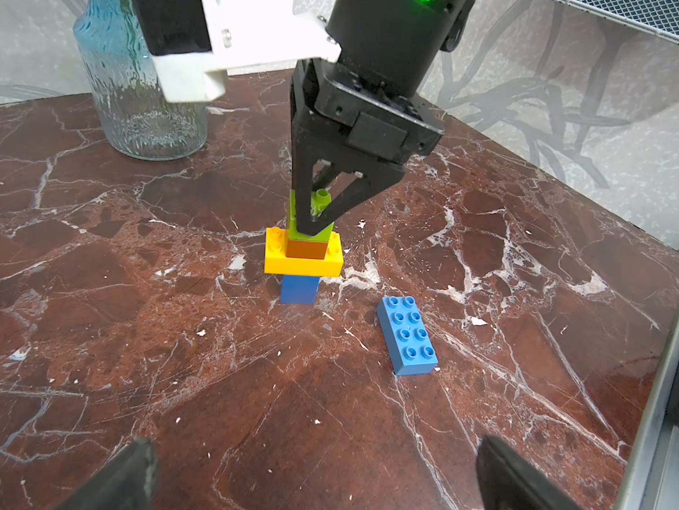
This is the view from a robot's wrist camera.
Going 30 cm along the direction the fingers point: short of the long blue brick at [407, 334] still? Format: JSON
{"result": false}

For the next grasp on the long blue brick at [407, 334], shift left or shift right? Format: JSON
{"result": "right"}

